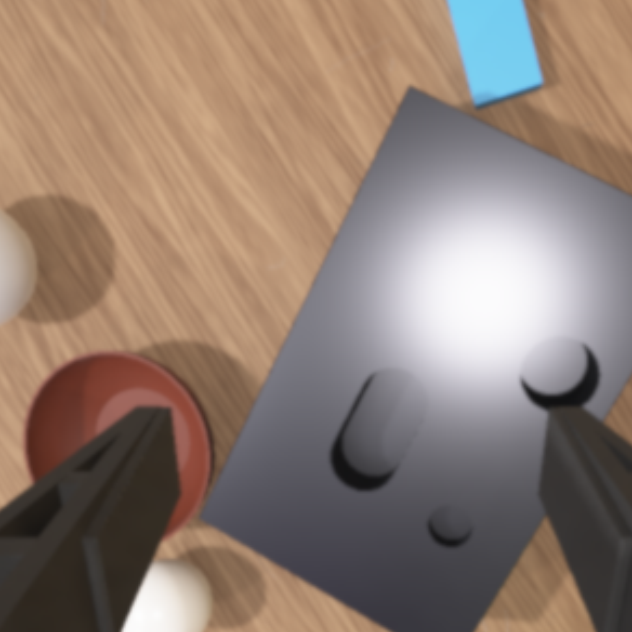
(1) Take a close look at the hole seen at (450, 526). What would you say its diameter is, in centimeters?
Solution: ~1.6 cm
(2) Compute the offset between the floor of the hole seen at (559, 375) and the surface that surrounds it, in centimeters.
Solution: ~3.8 cm
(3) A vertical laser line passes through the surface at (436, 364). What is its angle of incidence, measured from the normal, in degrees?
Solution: ~0°
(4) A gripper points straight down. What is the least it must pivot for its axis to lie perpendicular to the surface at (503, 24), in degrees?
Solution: ~0°
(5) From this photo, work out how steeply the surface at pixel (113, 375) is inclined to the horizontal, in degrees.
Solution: ~37°
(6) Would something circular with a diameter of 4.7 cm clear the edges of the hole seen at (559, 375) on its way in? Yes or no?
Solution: no
